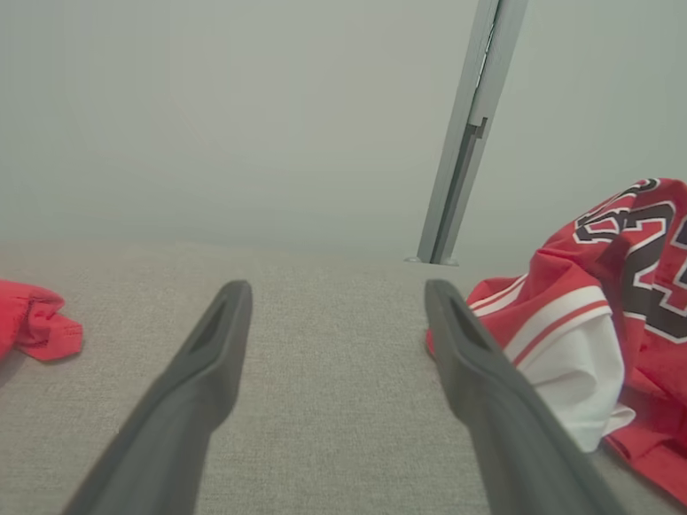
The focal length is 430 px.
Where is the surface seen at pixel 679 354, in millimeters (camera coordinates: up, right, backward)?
(-57, 199, -248)

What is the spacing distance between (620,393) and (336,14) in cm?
58.6

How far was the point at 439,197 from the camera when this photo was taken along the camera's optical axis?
74.9 centimetres

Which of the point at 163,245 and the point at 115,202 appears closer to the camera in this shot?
the point at 163,245

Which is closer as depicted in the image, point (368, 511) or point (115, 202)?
point (368, 511)

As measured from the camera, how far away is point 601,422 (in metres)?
0.24

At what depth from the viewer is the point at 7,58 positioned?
1.926 ft

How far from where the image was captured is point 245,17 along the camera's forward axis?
60.0 centimetres

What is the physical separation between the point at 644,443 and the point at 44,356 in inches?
14.26

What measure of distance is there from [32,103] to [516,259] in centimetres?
83.0

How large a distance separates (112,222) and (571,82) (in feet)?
2.54

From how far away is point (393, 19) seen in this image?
0.62 meters

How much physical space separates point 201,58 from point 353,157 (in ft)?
0.86

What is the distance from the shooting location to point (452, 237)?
78.6 centimetres

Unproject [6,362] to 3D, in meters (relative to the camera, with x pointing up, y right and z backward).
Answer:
(-0.064, -0.204, -0.259)

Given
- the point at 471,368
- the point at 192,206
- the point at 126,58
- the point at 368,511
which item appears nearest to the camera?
the point at 471,368

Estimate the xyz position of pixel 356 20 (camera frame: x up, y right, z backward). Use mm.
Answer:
(338, 20, -616)

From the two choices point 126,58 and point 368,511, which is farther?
point 126,58

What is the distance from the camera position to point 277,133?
672mm

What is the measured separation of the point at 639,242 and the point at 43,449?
345 millimetres

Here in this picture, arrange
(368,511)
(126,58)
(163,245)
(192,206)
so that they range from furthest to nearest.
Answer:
(192,206), (126,58), (163,245), (368,511)

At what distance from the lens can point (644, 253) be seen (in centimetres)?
25.3

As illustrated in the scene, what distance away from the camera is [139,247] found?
0.42 m
